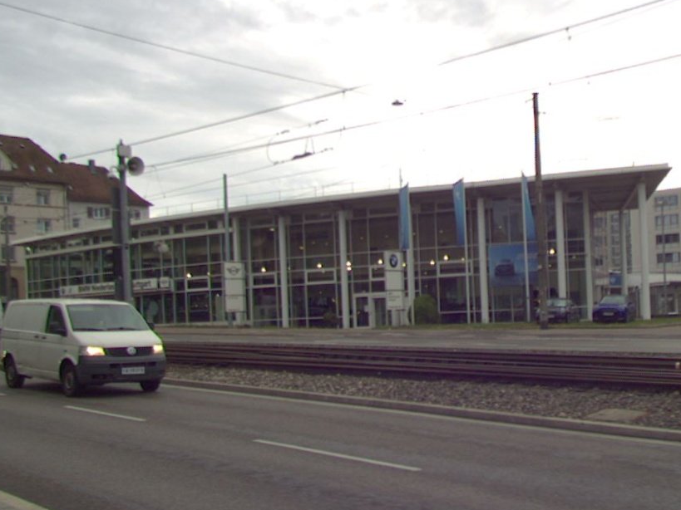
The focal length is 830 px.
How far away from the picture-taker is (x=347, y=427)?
40.7 ft

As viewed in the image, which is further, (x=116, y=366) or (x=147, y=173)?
(x=147, y=173)

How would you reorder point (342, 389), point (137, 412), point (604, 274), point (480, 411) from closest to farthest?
point (480, 411)
point (137, 412)
point (342, 389)
point (604, 274)

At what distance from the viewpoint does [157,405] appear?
16.4m

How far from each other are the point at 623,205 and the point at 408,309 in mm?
18712

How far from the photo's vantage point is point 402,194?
55.2 meters

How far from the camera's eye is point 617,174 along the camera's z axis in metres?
49.0

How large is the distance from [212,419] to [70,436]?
2.35 m

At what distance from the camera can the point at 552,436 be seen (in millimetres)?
11108

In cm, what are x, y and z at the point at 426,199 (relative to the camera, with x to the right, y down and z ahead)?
(589, -361, 5562)

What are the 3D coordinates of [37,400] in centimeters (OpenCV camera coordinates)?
(-614, 294, 1788)

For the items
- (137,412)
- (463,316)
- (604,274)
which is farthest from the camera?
(604,274)

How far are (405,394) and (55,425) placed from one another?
5.88 m

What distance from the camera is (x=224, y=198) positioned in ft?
201

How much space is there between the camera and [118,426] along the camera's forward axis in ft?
43.9

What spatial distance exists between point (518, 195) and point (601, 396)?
139 feet

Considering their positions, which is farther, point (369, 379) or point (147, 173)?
point (147, 173)

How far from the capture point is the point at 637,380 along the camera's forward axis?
14.2m

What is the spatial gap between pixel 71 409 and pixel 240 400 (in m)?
3.08

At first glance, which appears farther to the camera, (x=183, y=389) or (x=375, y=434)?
(x=183, y=389)

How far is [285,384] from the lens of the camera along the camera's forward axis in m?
18.4

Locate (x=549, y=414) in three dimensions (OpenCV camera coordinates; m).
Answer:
(3.22, 2.39, 12.40)

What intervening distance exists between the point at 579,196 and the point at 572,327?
18.4 metres
